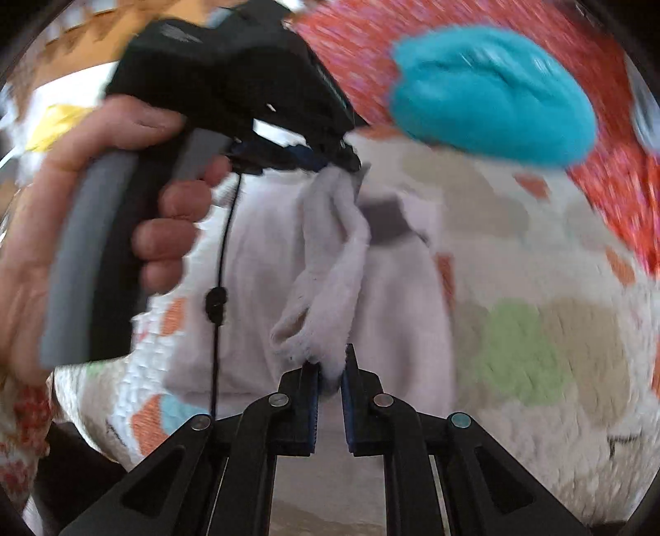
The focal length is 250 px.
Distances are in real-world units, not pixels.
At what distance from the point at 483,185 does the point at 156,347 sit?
46.0 cm

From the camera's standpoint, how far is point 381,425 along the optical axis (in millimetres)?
71

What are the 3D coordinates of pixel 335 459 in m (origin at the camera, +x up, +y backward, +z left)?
(-0.118, -0.140, -0.006)

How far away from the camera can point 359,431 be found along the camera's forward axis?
0.225ft

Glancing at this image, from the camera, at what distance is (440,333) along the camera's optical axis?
0.158 m

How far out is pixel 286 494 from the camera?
13.0 centimetres

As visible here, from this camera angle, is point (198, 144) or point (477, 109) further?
point (477, 109)

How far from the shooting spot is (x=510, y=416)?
12.1 centimetres

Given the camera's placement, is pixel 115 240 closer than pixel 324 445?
Yes

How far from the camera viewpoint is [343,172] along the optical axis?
18.3 cm

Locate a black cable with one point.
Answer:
(217,297)

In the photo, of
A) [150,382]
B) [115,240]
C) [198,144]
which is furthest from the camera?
[150,382]

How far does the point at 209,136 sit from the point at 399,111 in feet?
1.304

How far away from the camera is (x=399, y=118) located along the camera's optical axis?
0.368 metres

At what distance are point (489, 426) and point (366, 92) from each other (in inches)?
23.62

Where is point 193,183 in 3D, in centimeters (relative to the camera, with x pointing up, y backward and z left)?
(3.9, -8.4, 5.2)

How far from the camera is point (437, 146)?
33.5 centimetres

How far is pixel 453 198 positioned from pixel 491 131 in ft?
0.458
